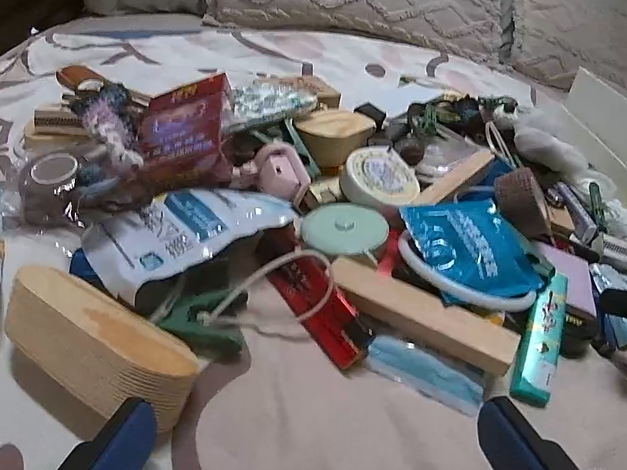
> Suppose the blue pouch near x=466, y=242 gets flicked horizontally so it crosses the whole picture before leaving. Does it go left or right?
Left
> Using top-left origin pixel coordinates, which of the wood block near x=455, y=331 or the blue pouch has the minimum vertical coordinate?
The blue pouch
